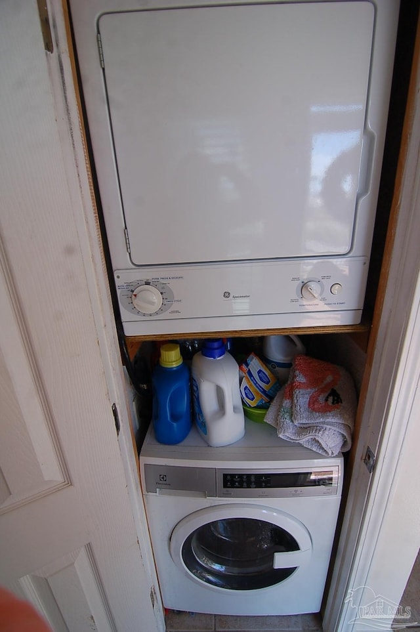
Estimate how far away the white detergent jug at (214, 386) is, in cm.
107.3
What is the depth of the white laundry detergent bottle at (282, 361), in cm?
123.1
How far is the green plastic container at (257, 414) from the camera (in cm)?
120.0
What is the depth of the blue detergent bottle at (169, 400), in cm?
109.2
